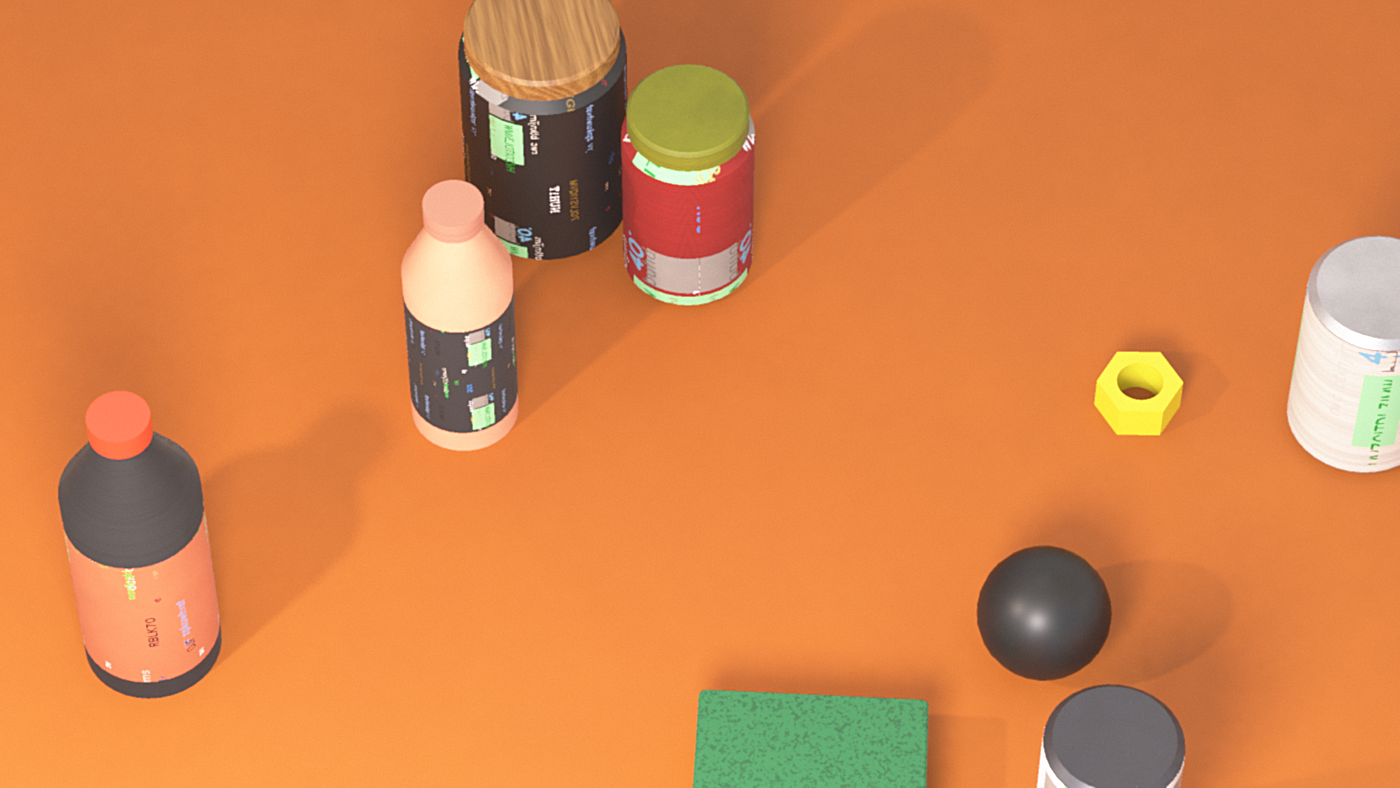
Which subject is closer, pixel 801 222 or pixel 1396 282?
pixel 1396 282

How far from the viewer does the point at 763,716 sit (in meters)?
2.29

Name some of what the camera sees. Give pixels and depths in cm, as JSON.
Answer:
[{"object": "bottle", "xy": [139, 554], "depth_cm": 224.7}]

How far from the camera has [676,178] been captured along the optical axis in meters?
2.41

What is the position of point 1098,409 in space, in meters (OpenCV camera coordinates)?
(0.207, 0.008, 2.454)

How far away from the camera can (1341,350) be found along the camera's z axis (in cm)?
235.5

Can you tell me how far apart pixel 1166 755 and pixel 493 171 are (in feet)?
1.69

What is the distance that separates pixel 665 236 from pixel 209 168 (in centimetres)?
27.2

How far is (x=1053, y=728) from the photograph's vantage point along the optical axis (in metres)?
2.19

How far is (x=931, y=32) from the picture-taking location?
8.573 ft

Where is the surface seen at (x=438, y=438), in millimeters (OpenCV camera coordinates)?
(-135, 23, 2434)

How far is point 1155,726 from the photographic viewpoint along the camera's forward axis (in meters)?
2.19

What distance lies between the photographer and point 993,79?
102.06 inches

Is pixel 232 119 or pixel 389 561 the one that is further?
pixel 232 119

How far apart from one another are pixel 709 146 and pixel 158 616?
371 millimetres

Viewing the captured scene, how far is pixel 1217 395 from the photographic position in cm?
246.0

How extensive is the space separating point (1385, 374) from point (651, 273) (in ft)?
1.28
